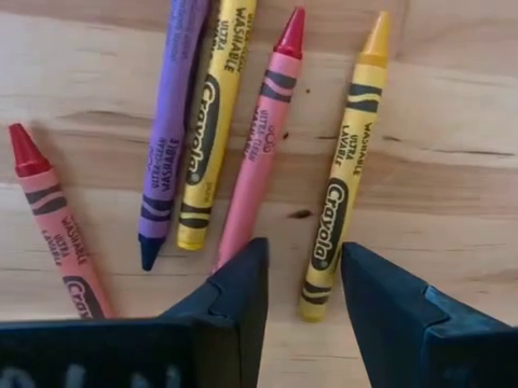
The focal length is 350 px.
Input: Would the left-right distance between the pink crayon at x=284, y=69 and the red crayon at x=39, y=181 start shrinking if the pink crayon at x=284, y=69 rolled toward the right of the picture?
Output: no
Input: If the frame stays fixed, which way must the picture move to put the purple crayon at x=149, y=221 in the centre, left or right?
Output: right
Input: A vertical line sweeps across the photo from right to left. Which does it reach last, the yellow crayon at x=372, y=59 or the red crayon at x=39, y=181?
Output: the red crayon
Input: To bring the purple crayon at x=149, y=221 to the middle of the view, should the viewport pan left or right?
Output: left
